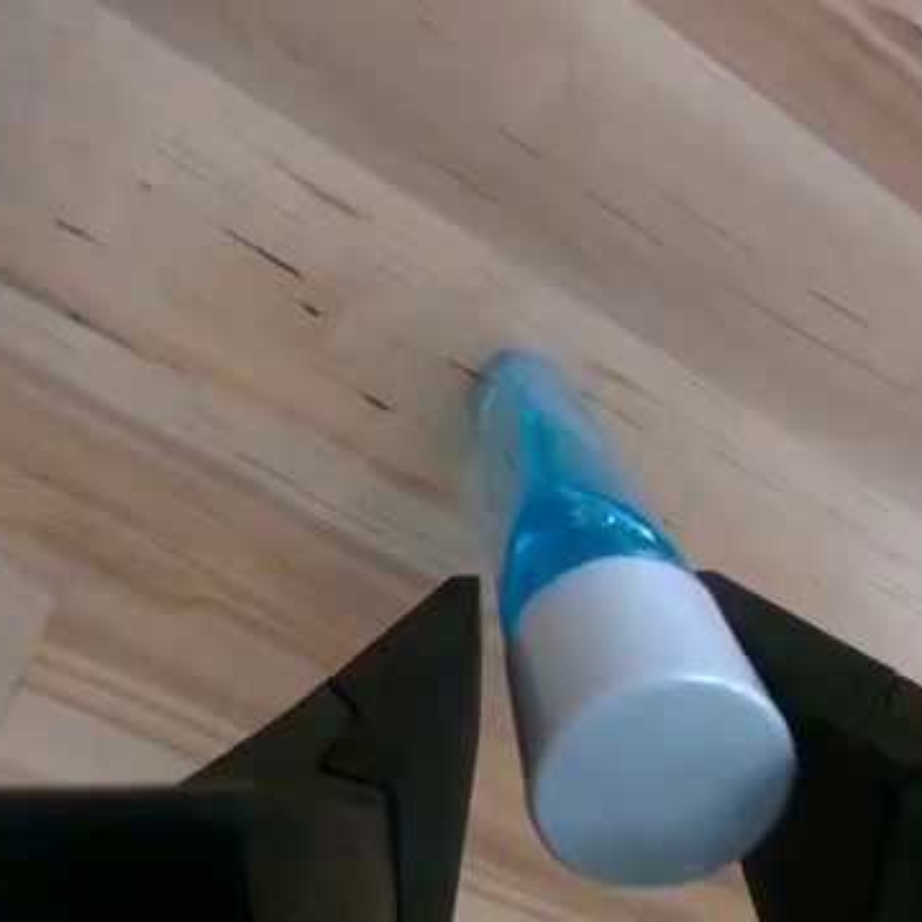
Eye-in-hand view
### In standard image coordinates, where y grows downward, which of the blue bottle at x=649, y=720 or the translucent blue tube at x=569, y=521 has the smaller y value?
The translucent blue tube.

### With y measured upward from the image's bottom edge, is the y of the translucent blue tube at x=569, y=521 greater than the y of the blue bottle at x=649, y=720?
Yes.

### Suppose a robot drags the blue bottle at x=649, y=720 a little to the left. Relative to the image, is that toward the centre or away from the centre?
Toward the centre.

